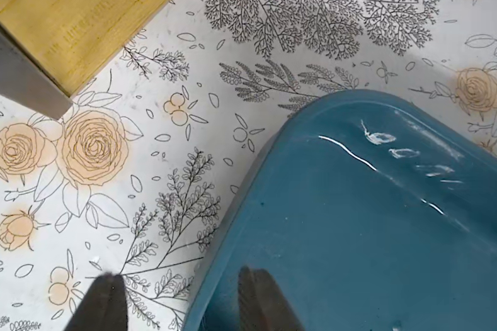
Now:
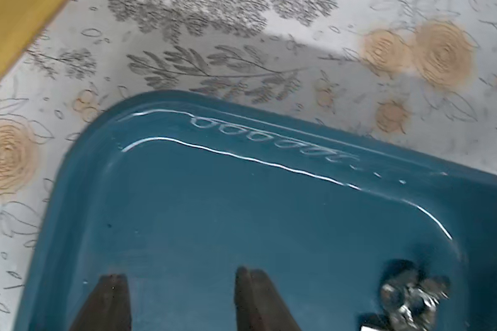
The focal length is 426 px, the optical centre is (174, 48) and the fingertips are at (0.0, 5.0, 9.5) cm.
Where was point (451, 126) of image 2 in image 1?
out of view
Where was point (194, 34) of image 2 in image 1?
[286, 50]
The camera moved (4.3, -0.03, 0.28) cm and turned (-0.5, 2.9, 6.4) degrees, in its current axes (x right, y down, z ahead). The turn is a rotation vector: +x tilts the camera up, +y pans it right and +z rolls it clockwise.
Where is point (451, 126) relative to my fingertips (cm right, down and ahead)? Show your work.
Match in image 1: out of view, so can't triangulate
Estimated depth ≈ 26.7 cm
Right of the camera ≈ 17.4 cm
Down from the camera ≈ 4.6 cm
Offset = (right, down, depth) − fingertips = (17.4, 4.6, 26.7) − (0.0, 5.0, 9.5) = (17.4, -0.4, 17.2) cm
Between the fingers? no
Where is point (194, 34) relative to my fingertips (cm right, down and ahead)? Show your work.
Match in image 1: (286, 50)
Lens distortion: small
Corrected for the turn = (286, 50) rotated by (0.5, -2.9, -6.4) degrees = (263, 35)
Disparity in x = 263 − 194 = 69 px
Pixels from centre = 263 − 174 = 89 px
Depth = (focal length × move right − pixels from centre × move ahead) / disparity = (426 × 4.3 − 89 × 0.28) / 69 = (1831.8 − 24.92) / 69 = 1806.88 / 69 = 26.2 cm
Right of the camera = (x − centre x) × depth / focal length = (194 − 174) × 26.2 / 426 = 1.2 cm
Down from the camera = (y − centre y) × depth / focal length = (34 − 48) × 26.2 / 426 = -0.9 cm
Offset = (right, down, depth) − fingertips = (1.2, -0.9, 26.2) − (0.0, 5.0, 9.5) = (1.2, -5.9, 16.7) cm
Between the fingers? no
